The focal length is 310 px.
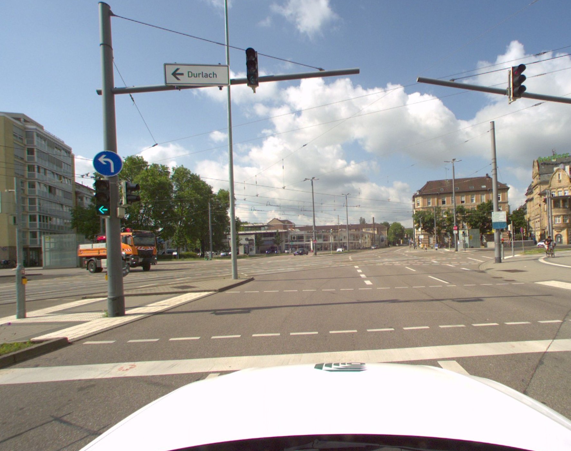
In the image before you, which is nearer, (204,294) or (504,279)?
(204,294)

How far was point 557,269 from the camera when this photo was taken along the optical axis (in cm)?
1388

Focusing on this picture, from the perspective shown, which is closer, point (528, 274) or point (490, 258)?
point (528, 274)

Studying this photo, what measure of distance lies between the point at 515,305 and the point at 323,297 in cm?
531

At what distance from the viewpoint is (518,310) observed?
20.8ft

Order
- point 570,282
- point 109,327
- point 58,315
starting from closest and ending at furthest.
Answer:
point 109,327, point 58,315, point 570,282

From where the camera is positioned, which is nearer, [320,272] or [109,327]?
[109,327]

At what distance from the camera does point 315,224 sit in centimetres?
5603

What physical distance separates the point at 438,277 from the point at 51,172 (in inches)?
2784

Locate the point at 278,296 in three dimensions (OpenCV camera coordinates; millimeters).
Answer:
(-147, 2286, 10212)

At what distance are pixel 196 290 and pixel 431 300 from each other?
8083 mm

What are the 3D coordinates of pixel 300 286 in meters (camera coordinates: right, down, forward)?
(0.71, 2.46, 12.68)

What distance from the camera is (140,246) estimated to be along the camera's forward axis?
28.5 meters

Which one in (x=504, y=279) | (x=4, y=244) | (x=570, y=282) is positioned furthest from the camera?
(x=4, y=244)

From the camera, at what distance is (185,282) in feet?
53.2

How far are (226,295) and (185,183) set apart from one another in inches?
2499

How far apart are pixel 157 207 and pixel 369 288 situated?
187ft

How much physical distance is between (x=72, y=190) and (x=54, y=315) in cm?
7568

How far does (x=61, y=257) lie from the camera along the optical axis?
4398cm

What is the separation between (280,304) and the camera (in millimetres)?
8576

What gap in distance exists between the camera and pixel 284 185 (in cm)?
2155

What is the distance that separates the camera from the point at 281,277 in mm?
16633

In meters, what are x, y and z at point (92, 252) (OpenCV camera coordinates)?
(-16.43, 2.46, 30.43)
